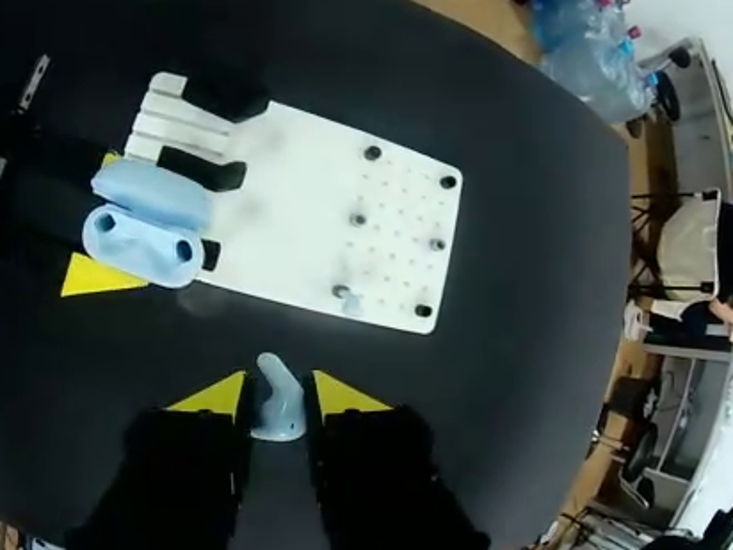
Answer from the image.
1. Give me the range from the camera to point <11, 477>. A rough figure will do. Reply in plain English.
Depth: 196 mm.
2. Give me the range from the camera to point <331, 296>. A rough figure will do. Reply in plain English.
Depth: 304 mm.
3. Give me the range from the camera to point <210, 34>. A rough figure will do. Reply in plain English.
Depth: 261 mm.
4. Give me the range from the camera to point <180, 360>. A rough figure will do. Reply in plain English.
Depth: 266 mm.
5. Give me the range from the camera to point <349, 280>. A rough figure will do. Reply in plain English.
Depth: 310 mm.
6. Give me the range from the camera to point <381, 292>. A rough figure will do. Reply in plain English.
Depth: 321 mm.
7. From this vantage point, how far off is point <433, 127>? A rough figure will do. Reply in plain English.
344 mm, roughly.
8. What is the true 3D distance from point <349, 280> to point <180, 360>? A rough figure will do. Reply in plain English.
152 mm
